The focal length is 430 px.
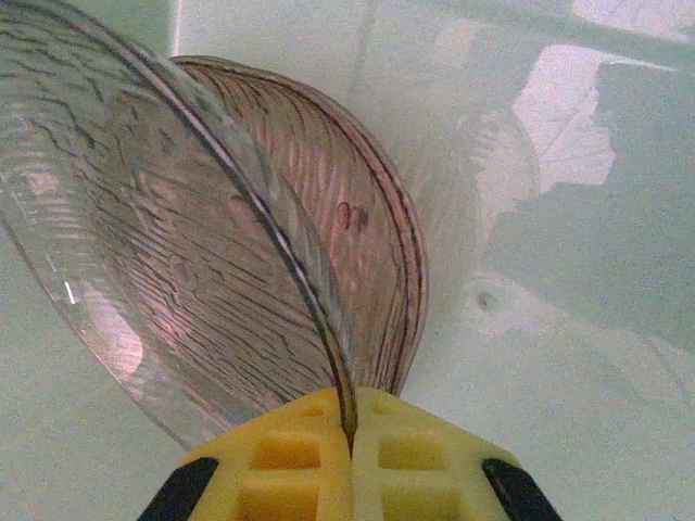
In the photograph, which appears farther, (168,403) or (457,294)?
(168,403)

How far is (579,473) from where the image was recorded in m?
0.13

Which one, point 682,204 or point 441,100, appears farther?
point 441,100

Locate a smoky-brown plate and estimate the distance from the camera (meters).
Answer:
(375, 250), 0.140 meters

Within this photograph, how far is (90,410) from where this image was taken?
0.596 feet

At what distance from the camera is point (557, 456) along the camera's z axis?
0.13 metres

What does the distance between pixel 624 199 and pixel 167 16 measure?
6.63 inches

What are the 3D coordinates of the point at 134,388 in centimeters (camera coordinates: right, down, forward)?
(-8.5, 5.1, 17.0)

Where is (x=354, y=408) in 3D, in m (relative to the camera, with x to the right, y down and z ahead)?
(0.002, 0.027, 0.079)

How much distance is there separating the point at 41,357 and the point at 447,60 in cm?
19.6

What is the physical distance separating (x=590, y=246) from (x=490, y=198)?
1.13 inches

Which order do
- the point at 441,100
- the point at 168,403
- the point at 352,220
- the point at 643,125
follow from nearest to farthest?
1. the point at 643,125
2. the point at 441,100
3. the point at 352,220
4. the point at 168,403

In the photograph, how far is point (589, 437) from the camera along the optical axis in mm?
126

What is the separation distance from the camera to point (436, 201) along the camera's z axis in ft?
0.43

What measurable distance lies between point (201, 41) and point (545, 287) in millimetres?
150

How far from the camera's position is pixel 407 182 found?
0.435 feet

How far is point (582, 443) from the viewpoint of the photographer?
0.13 metres

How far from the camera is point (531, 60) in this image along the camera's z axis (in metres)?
0.10

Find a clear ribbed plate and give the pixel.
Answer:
(163, 250)
